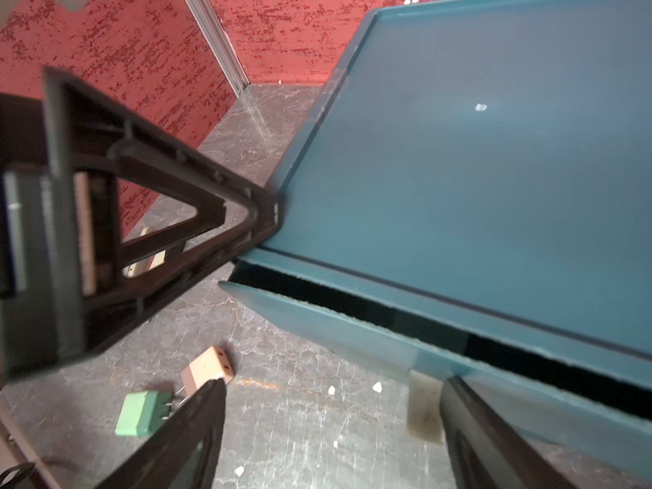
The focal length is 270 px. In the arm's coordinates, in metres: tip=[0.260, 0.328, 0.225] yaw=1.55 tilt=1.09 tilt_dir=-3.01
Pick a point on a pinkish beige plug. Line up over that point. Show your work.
Pinkish beige plug: pixel (210, 367)
Spot straight below the gripper: (392, 425)
Offset right in the picture ≈ -0.196 m
Offset up in the picture ≈ 0.051 m
Picture right, in the arm's axes = (cos(yaw), sin(yaw)) = (cos(1.55), sin(1.55)) = (0.021, 1.000)
Picture up, in the arm's axes = (-sin(yaw), cos(yaw)) = (-1.000, 0.021)
Move = offset right × picture right + offset up × picture up = -0.196 × (0.021, 1.000) + 0.051 × (-1.000, 0.021) = (-0.055, -0.195) m
Goal = tip + move = (0.260, 0.328) + (-0.055, -0.195) = (0.205, 0.133) m
Distance to move = √((-0.055)² + (-0.195)²) = 0.203 m
Lined up to begin with (within 0.02 m)? 0.203 ≥ 0.02, so no
